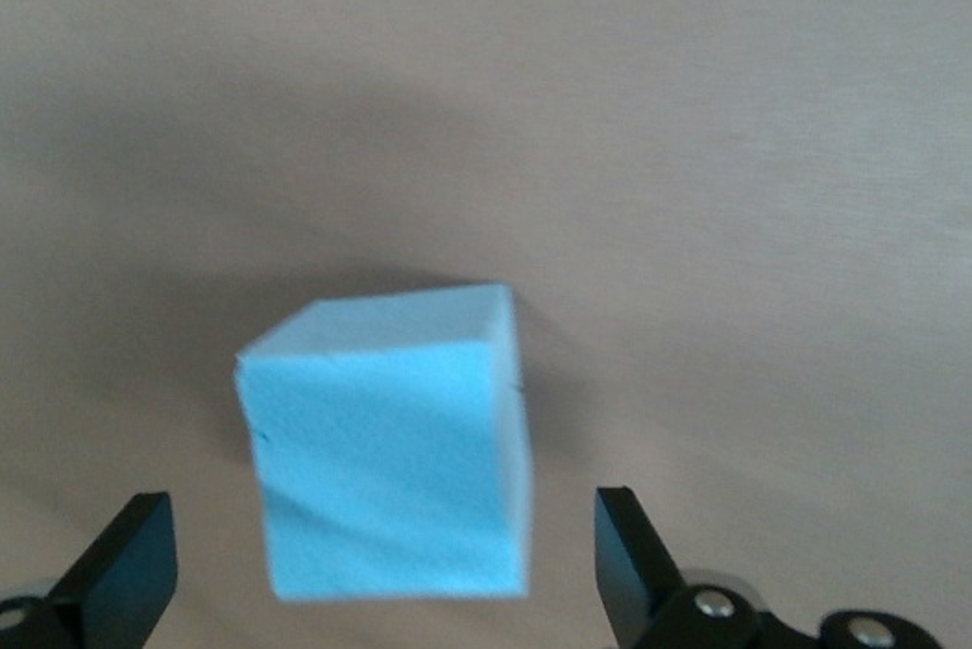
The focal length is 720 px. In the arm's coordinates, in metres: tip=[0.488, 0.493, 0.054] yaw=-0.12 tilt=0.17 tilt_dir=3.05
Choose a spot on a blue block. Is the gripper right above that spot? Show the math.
Blue block: pixel (381, 402)
Where the gripper would land: (386, 507)
Error right in the picture ≈ 0.002 m
Error up in the picture ≈ 0.030 m
Picture right, in the arm's axes = (cos(yaw), sin(yaw)) = (cos(-0.12), sin(-0.12)) = (0.993, -0.120)
Picture up, in the arm's axes = (-sin(yaw), cos(yaw)) = (0.120, 0.993)
Move = error right × picture right + error up × picture up = 0.002 × (0.993, -0.120) + 0.030 × (0.120, 0.993) = (0.006, 0.030) m
New position = tip + move = (0.488, 0.493) + (0.006, 0.030) = (0.494, 0.523) m
Distance to move = √(0.006² + 0.030²) = 0.031 m
Lined up (within 0.02 m)? 0.031 ≥ 0.02, so no
